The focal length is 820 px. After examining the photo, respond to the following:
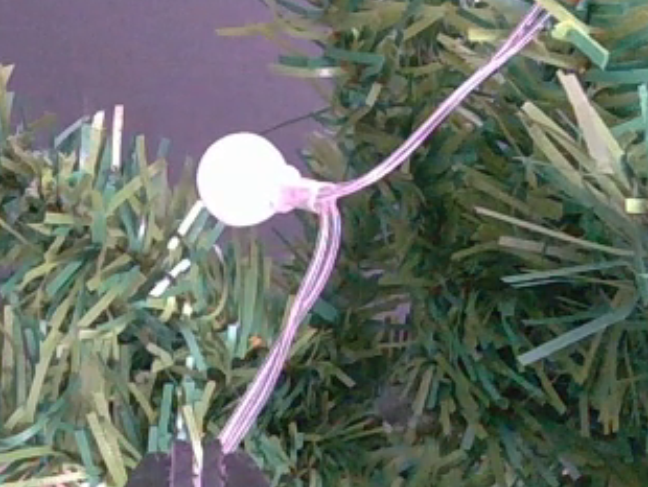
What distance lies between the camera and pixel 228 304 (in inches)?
6.33

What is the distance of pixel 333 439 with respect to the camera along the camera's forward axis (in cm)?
19.9

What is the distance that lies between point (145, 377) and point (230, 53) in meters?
0.409

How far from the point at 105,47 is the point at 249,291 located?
12.56 inches

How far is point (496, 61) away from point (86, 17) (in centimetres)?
36.5

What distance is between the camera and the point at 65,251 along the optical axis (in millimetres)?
137

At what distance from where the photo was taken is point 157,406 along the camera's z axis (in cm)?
15.5

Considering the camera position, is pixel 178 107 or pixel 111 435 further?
pixel 178 107

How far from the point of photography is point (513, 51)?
12.7cm

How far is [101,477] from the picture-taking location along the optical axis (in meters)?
0.149

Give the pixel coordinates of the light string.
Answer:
[243, 178]

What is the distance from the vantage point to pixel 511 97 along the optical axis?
13.4 centimetres

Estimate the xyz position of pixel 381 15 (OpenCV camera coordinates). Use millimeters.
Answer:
(10, -42, 154)

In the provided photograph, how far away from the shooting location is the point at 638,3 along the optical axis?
4.85 inches

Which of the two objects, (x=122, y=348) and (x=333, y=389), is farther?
(x=333, y=389)

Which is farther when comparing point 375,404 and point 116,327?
point 375,404

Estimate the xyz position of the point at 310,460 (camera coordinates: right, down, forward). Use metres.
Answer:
(-0.004, 0.050, 0.194)

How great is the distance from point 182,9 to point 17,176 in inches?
15.58
